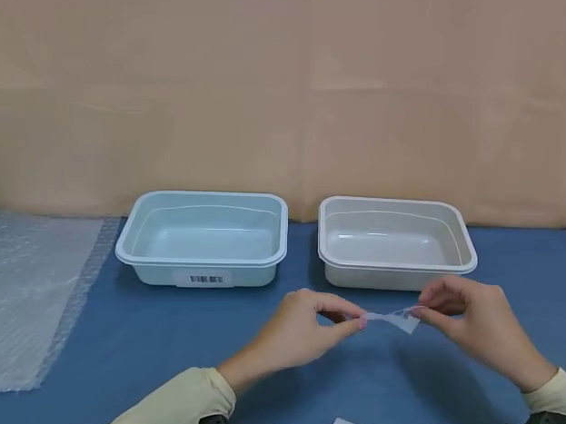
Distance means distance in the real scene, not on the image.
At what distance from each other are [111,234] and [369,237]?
16.35 inches

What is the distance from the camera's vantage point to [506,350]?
1.269 feet

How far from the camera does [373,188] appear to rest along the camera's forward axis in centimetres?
67.7

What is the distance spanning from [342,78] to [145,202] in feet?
1.129

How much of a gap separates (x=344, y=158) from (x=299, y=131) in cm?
8.3

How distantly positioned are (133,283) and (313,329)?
1.049 feet

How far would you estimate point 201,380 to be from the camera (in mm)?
387

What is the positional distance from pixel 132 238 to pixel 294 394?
0.328 m

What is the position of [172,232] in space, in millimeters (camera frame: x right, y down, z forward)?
(-160, 35, 650)

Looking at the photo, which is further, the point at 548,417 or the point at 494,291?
the point at 494,291

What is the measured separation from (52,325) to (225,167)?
33.0cm

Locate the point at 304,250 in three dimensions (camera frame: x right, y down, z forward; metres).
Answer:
(0.037, 0.071, 0.717)

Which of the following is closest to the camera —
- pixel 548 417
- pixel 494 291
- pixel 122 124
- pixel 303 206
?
pixel 548 417

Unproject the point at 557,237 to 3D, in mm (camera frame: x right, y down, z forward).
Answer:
(508, 52, 753)

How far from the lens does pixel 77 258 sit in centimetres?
67.5

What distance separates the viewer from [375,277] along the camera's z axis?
1.937 ft

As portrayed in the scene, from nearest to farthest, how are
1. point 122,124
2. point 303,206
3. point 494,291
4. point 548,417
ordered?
point 548,417, point 494,291, point 122,124, point 303,206

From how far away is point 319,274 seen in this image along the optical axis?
2.209 ft

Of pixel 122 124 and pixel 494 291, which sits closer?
pixel 494 291

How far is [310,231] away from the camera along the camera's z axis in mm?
754

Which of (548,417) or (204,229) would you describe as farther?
(204,229)

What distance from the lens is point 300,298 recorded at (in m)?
0.451

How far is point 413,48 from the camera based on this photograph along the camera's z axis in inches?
21.14
